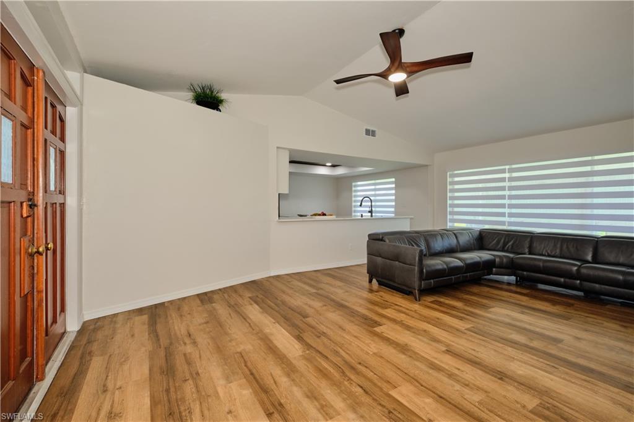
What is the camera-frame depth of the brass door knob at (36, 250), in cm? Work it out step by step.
Edges: (26, 251), (45, 250)
True size parallel to the image plane: about 11.8 cm
Size in pixels = sqrt((45 - 26)^2 + (251 - 250)^2) = 19 px
Focal length: about 260 px
Depth = focal length * true size / size in pixels = 260 * 11.8 / 19 = 161.5 cm
